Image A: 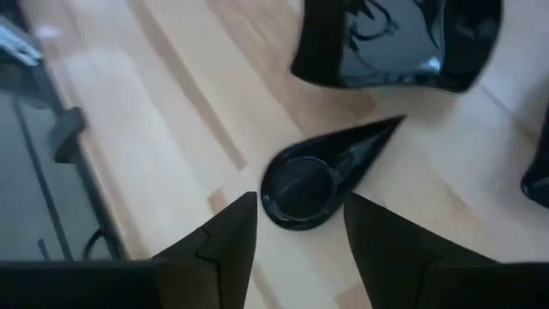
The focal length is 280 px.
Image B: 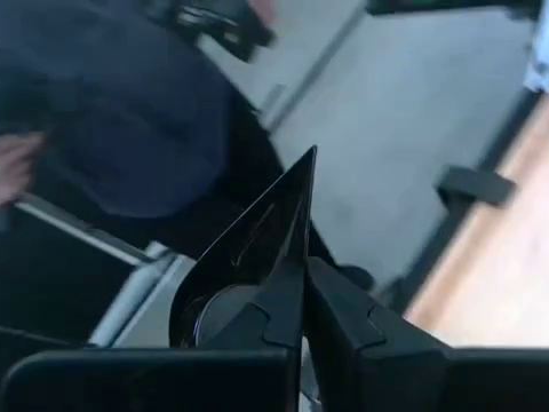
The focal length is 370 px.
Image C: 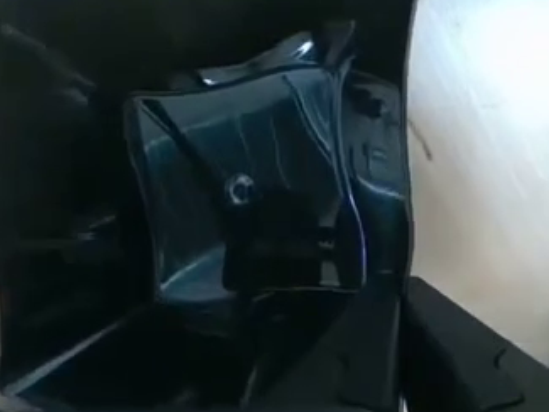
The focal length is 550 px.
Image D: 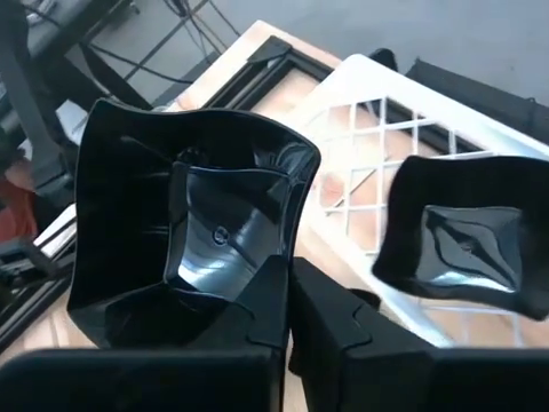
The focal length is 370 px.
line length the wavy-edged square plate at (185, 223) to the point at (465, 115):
228mm
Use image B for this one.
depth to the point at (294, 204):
118mm
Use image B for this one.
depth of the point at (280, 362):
35mm
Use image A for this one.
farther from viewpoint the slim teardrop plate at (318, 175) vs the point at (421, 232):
The slim teardrop plate at (318, 175)
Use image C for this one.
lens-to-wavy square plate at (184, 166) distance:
122mm
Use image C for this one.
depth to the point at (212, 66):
118mm
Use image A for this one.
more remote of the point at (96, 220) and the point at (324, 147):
The point at (96, 220)
